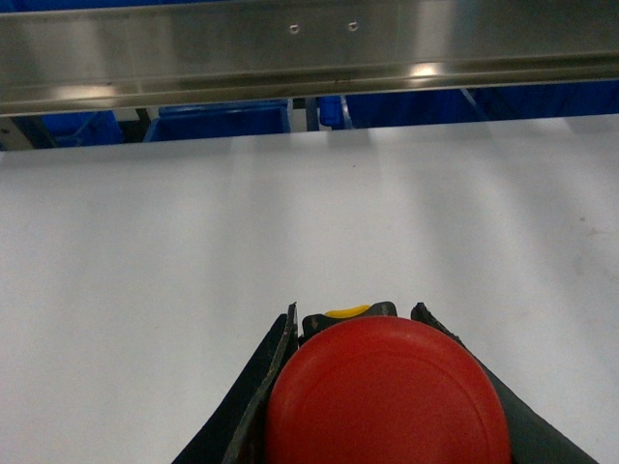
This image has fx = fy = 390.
1. distance camera pixel column 20, row 146
63.2 centimeters
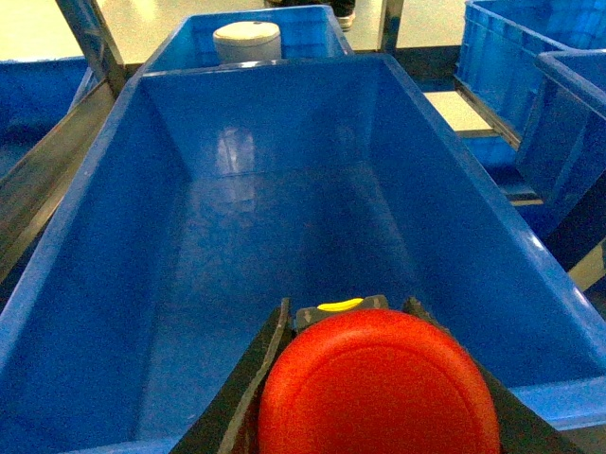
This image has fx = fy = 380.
2. distance camera pixel column 67, row 168
69.6 centimeters
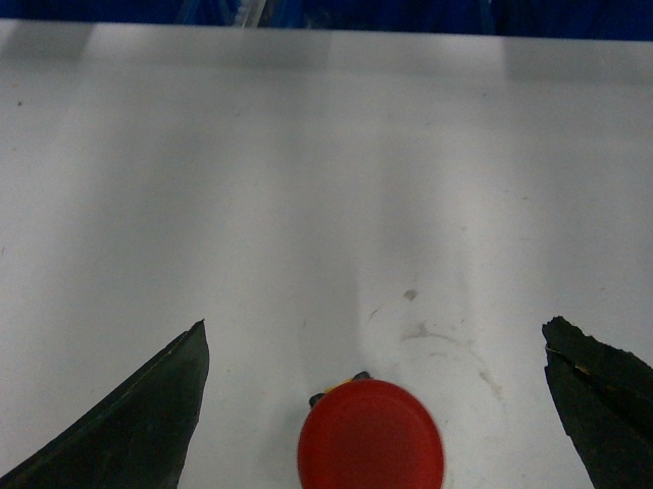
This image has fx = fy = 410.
3. distance camera pixel column 608, row 246
19.9 centimeters
